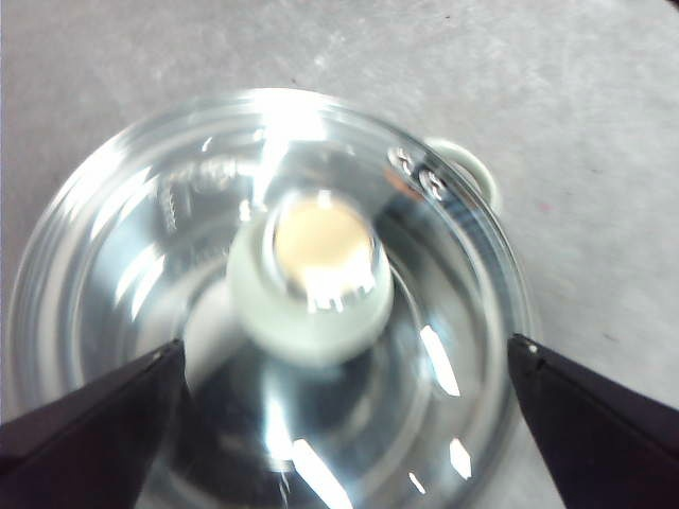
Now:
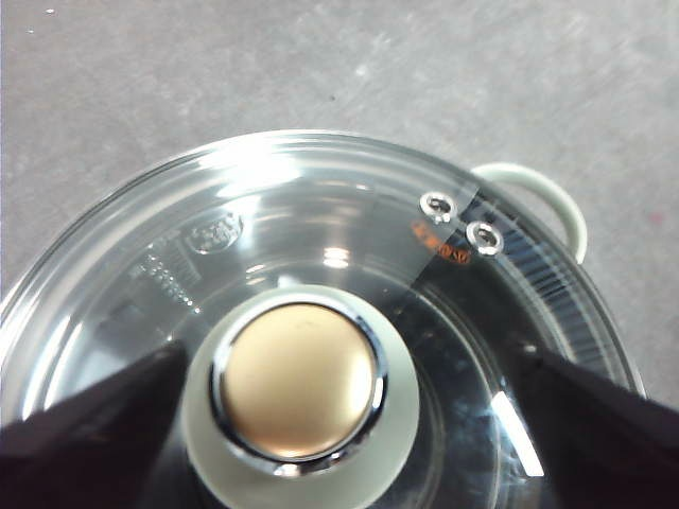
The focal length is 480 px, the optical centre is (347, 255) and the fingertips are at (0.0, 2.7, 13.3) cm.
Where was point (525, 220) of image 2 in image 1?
[460, 180]
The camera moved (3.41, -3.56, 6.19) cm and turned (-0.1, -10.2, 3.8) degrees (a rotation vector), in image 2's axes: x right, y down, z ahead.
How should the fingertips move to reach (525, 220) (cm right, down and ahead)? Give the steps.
Match in image 1: (460, 180)
Lens distortion: small
With the camera's turn undone = (460, 180) rotated by (0.1, 10.2, -3.8) degrees = (549, 164)
Disparity in y = 164 - 220 = -56 px
Pixels from centre = 164 - 255 = -91 px
Depth = (focal length * move down - pixels from centre * move ahead) / disparity = (480 * (-3.56) - (-91) * 6.19) / (-56) = (-1708.8 - (-563.29)) / (-56) = -1145.51 / (-56) = 20.5 cm
Right of the camera = (x - centre x) * depth / focal length = (525 - 347) * 20.5 / 480 = 7.6 cm
Down from the camera = (y - centre y) * depth / focal length = (220 - 255) * 20.5 / 480 = -1.5 cm
From the fingertips = (right, down, depth) - fingertips = (7.6, -1.5, 20.5) - (0.0, 2.7, 13.3) = (7.6, -4.2, 7.2) cm
Would closing now pinch that exact spot? no
